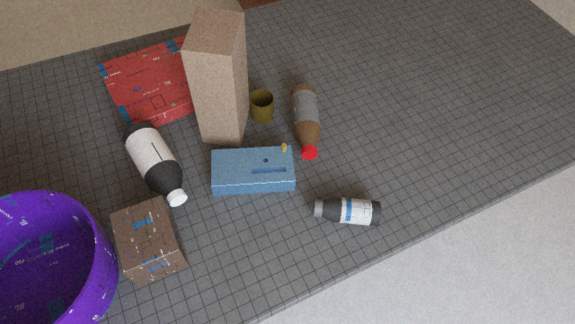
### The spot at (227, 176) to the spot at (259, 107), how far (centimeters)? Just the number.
15

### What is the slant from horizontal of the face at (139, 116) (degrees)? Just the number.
1

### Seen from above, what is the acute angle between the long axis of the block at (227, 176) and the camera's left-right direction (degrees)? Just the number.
6

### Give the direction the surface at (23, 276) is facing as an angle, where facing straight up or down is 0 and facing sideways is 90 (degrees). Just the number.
0

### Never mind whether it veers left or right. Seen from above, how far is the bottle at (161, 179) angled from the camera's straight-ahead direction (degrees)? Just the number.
40

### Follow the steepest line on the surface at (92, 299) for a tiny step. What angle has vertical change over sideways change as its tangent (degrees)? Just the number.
88

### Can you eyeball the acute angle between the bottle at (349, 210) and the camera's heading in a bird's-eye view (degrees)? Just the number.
90

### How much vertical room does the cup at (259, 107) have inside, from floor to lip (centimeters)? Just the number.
4

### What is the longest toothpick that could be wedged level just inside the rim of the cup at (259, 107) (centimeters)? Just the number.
4

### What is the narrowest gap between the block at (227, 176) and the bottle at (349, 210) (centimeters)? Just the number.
4

